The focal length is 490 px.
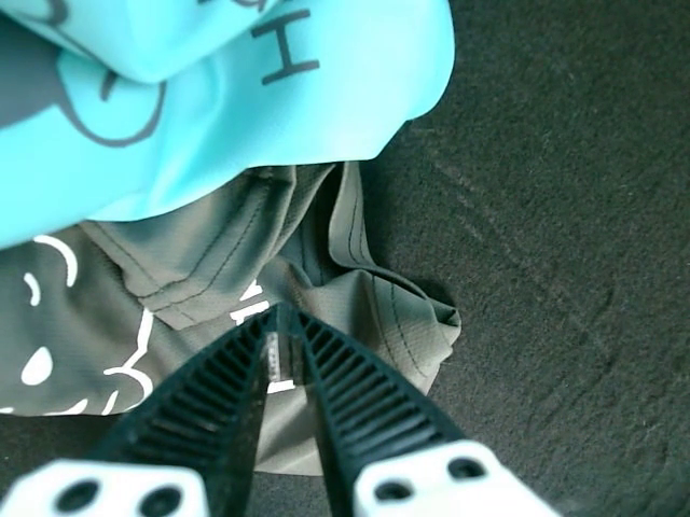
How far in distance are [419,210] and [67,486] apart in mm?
176

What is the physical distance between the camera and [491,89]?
0.676ft

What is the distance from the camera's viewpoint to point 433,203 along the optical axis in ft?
0.724

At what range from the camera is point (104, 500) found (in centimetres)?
6.9

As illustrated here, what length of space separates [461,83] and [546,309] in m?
0.126

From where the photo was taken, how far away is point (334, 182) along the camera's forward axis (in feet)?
0.613

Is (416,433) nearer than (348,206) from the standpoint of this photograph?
Yes

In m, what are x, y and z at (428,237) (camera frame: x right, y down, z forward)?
(0.039, -0.010, 0.226)

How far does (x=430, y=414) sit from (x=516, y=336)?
0.186 metres

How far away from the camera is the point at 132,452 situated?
8.1cm

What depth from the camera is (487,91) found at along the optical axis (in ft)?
0.676

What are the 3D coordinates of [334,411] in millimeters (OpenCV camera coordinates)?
(-2, 29, 92)

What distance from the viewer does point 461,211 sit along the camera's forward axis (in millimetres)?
226

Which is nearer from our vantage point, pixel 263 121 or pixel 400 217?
pixel 263 121

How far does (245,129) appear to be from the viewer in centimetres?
12.5

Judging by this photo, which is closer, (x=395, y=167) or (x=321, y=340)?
(x=321, y=340)

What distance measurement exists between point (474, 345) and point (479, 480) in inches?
7.43
